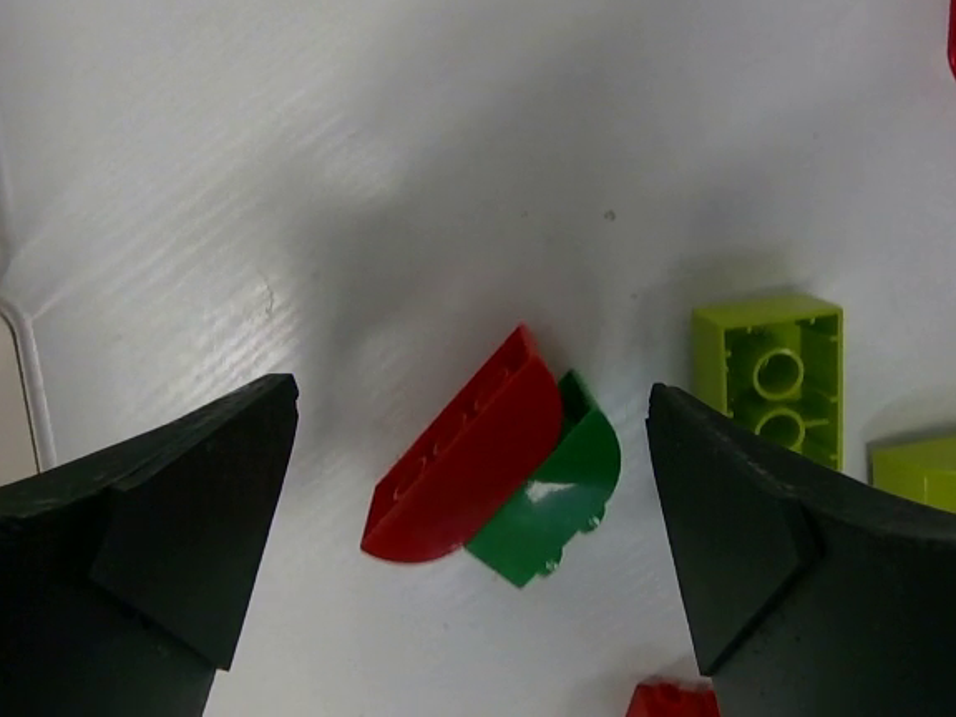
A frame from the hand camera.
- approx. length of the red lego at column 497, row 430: 6.0 cm
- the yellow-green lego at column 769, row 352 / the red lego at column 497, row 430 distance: 7.0 cm
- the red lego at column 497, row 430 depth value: 14.9 cm
